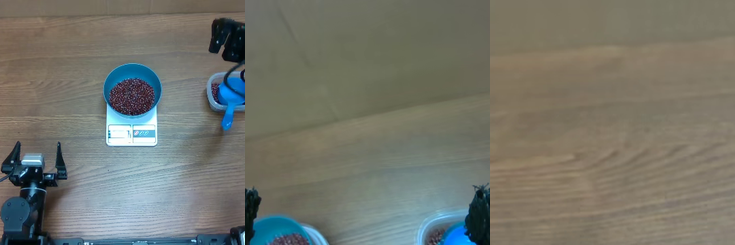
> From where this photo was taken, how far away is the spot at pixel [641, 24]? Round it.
24 inches
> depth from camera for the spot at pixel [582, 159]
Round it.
16 inches
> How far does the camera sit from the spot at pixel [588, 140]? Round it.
17 inches
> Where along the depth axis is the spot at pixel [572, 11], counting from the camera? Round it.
23 inches
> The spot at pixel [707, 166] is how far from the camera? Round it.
14 inches
